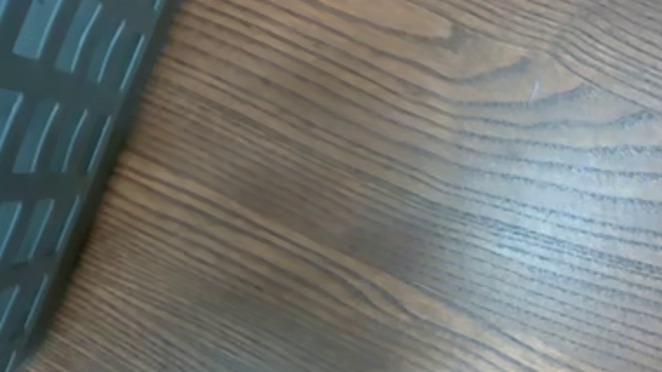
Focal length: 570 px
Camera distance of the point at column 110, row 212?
28.9 centimeters

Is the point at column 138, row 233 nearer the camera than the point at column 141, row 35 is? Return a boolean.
false

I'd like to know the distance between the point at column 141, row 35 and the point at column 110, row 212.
9.8 centimeters

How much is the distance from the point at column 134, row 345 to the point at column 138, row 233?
5.6 centimeters

